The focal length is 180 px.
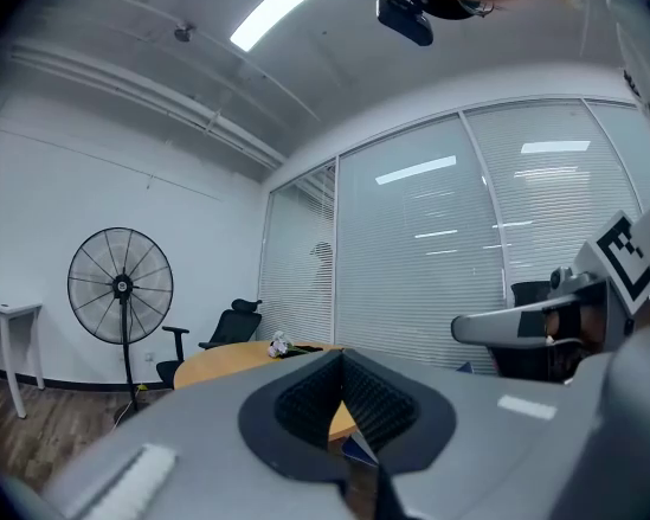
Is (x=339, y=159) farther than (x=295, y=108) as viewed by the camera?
No

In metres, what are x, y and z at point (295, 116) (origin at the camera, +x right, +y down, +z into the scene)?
(-0.451, -2.035, 2.132)

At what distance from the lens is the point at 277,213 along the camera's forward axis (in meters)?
2.106

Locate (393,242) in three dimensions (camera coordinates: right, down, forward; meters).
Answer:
(0.448, -0.118, 1.107)

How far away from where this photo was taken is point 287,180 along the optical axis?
2.052 m

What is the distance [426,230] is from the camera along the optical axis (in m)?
0.977

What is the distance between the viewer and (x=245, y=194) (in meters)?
2.203

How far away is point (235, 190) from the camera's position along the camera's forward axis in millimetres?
2091

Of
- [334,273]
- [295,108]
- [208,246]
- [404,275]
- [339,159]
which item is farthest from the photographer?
[295,108]

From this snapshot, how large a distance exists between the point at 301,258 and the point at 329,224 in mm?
425

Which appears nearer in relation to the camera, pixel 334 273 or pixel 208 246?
pixel 334 273

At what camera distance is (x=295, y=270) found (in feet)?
5.580

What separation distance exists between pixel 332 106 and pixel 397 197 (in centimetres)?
171.2

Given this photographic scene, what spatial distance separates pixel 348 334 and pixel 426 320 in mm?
546

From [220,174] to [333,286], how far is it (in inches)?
76.59

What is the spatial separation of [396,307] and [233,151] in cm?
265.9

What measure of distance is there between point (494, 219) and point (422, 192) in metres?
0.478

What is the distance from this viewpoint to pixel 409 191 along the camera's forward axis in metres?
1.092

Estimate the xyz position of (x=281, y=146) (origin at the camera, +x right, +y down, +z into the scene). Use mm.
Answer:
(-664, -1671, 2351)

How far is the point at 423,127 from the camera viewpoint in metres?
1.083

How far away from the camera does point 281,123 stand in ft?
6.812

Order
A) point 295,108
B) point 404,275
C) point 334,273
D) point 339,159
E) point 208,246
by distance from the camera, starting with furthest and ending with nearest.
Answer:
point 295,108, point 208,246, point 339,159, point 334,273, point 404,275
